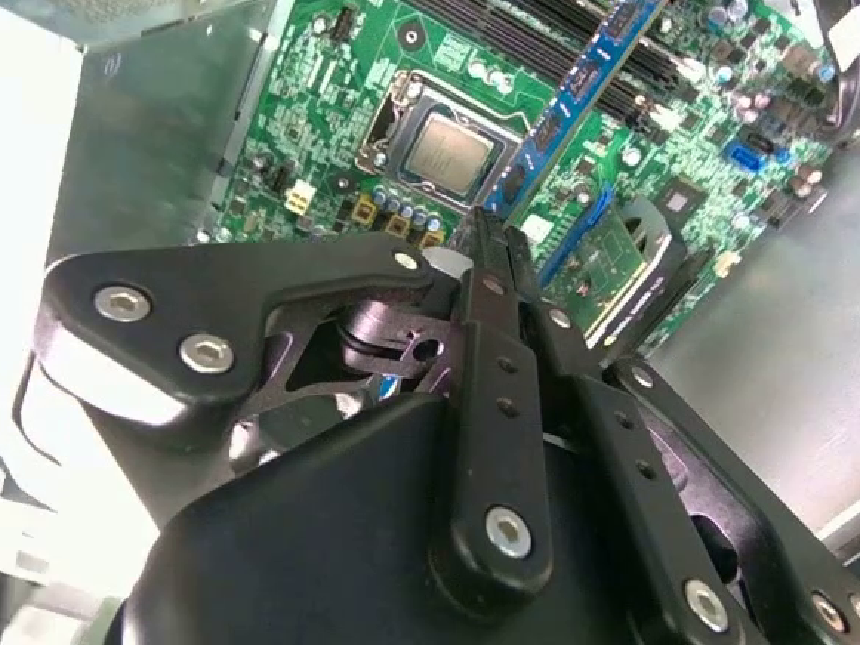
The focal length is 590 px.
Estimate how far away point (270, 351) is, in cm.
9.8
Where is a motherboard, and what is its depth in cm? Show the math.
Location: (427, 52)
Edge pixels: (279, 47), (814, 209)
Size in pixels = sqrt((814 - 279)**2 + (209 - 47)**2) = 559 px
True size ~ 25.2 cm
Depth = focal length * true size / size in pixels = 590 * 25.2 / 559 = 26.6 cm
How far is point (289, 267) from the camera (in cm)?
9.8
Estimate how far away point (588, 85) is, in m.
0.17
